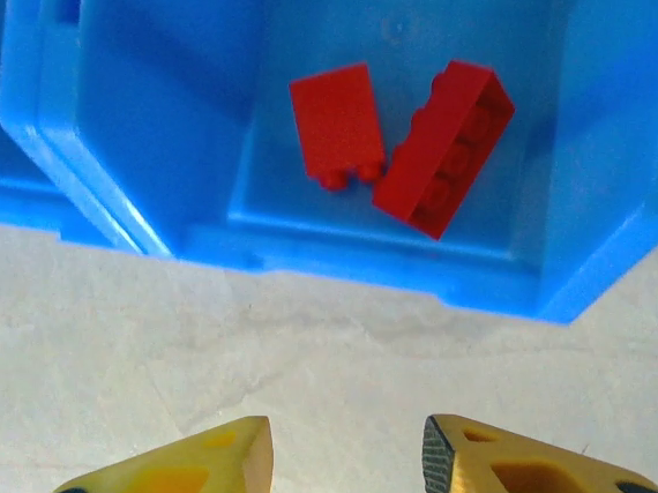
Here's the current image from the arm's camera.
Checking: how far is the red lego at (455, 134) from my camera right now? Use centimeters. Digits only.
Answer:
17
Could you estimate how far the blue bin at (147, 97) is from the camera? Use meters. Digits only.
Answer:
0.14
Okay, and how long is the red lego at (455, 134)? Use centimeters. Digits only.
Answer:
6
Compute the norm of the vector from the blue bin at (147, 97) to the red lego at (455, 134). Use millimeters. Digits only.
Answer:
107
